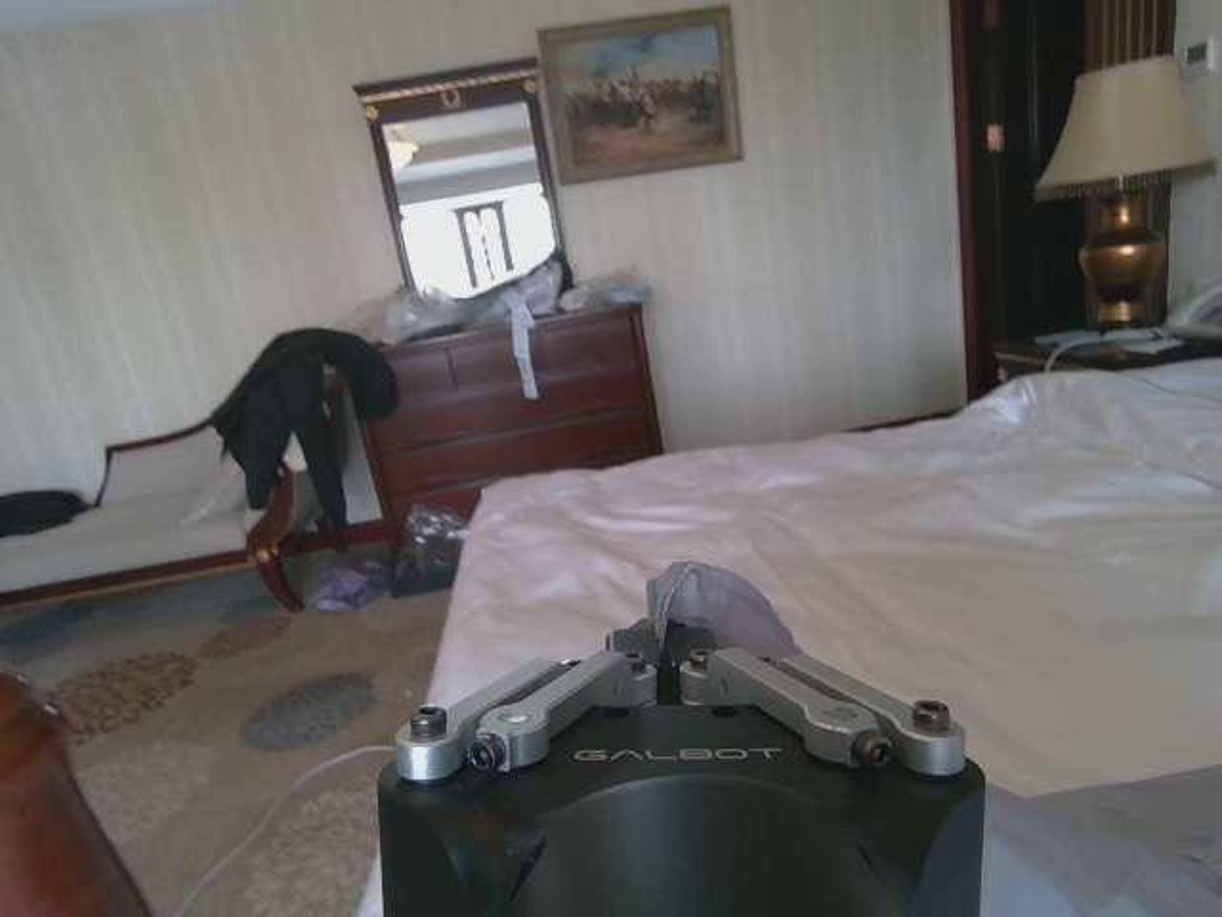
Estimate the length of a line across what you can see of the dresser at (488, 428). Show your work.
Real size ≈ 115.5 cm
Endpoints: (369, 451), (654, 398)
Size in pixels = √((654 − 369)² + (451 − 398)²) = 290 px
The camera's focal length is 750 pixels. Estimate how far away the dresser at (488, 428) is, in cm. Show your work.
Depth = focal length × real size ÷ size in pixels = 750 × 115.5 ÷ 290 = 298.7 cm
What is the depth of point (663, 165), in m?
3.27
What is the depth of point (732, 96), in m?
3.23
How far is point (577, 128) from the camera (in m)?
3.19
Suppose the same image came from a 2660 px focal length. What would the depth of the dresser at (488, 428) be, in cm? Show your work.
Depth = focal length × real size ÷ size in pixels = 2660 × 115.5 ÷ 290 = 1059.4 cm
